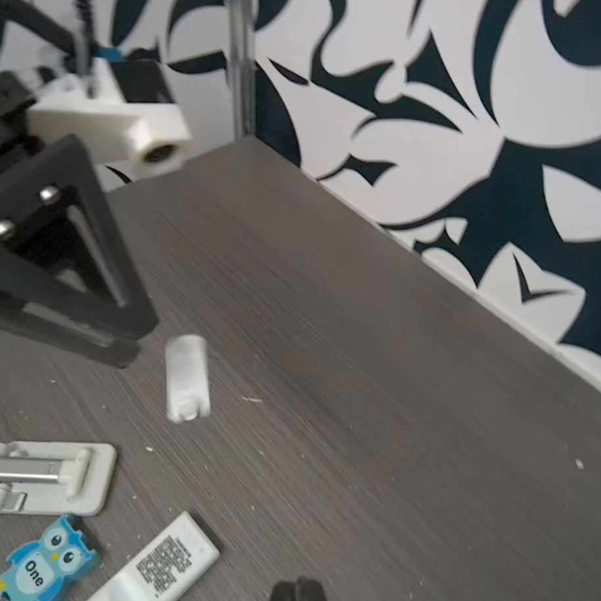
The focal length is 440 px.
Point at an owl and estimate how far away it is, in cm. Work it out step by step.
Pixel: (51, 561)
Opposite edges: (24, 544), (62, 595)
Size in the image = sqrt((62 - 24)**2 + (595 - 544)**2) = 64 px
Actual size ~ 5.3 cm
Distance = focal length * actual size / size in the image = 440 * 5.3 / 64 = 36.4 cm
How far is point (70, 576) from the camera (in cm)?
36.7
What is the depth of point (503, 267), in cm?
59.7
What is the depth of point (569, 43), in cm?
44.0
